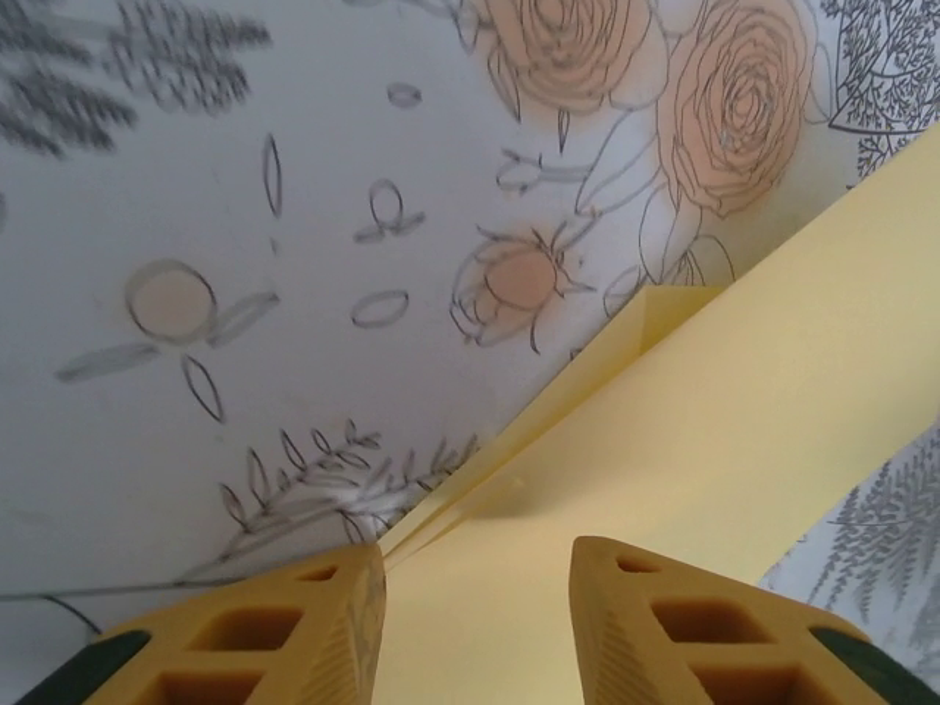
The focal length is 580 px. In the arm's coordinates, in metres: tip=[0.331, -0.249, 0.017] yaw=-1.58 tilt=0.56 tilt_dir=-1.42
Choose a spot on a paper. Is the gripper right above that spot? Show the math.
Paper: pixel (705, 426)
Where the gripper would land: (453, 543)
Offset right in the image ≈ 0.061 m
Offset up in the image ≈ 0.006 m
Image right, in the arm's axes = (cos(yaw), sin(yaw)) = (cos(-1.58), sin(-1.58)) = (-0.009, -1.000)
Image up, in the arm's axes = (-sin(yaw), cos(yaw)) = (1.000, -0.009)
Move = offset right × image right + offset up × image up = 0.061 × (-0.009, -1.000) + 0.006 × (1.000, -0.009) = (0.005, -0.061) m
Target = tip + move = (0.331, -0.249) + (0.005, -0.061) = (0.336, -0.310) m
Distance to move = √(0.005² + (-0.061)²) = 0.061 m
Lined up (within 0.02 m)? 0.061 ≥ 0.02, so no
